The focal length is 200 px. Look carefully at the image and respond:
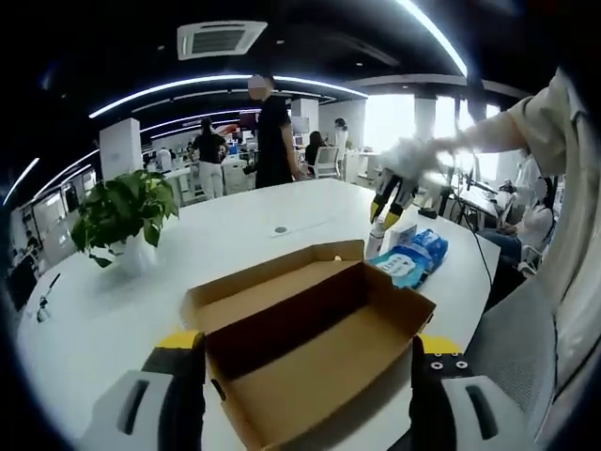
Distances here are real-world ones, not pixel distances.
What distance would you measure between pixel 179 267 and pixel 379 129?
5.22 metres

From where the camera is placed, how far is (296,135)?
341.9 centimetres

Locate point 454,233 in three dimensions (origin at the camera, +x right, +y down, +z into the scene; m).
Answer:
(0.578, -0.047, 0.639)

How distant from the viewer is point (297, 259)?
1.467 feet

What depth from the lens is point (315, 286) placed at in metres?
0.29

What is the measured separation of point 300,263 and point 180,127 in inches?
269.41

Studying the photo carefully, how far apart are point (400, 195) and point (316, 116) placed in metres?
6.19

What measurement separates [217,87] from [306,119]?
2.44 metres

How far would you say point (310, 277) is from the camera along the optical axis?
0.34m

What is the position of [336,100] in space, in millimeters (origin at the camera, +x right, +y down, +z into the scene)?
(814, -4404, 4779)

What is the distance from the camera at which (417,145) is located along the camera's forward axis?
293mm

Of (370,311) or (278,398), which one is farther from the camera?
(370,311)

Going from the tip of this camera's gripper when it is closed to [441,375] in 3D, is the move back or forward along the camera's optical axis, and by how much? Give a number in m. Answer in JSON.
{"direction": "back", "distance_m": 0.066}

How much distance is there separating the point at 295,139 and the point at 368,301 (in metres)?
3.78

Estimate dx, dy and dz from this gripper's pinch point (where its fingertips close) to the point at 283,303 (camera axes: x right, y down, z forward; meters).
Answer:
(-0.034, 0.028, 0.137)

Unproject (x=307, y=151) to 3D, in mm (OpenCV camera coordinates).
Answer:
(-37, -1521, 2967)

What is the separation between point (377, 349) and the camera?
274 mm

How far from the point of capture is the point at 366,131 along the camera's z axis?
4443mm

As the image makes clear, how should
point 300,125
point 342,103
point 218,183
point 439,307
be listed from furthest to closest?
point 342,103, point 300,125, point 218,183, point 439,307

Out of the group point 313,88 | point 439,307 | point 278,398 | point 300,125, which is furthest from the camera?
point 313,88

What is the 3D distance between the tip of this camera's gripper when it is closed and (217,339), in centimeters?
16.2

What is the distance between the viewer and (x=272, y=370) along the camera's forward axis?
0.806 ft

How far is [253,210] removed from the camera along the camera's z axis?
80.2 centimetres

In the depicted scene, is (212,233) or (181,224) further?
(181,224)

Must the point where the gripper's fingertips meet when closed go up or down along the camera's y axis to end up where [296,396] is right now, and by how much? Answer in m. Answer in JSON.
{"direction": "down", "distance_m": 0.154}

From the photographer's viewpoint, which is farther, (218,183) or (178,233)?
(218,183)

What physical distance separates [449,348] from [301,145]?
407.5 centimetres
